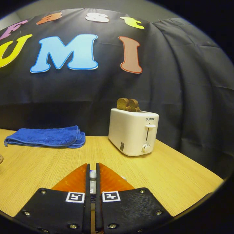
The distance from the camera to the wooden table at pixel (169, 175) comes out to 223 mm.
The segment joining the white toaster at pixel (133, 131) and the wooden table at pixel (169, 175) has a length of 193 mm.
The camera is separated from the white toaster at pixel (133, 131) by 310 mm.
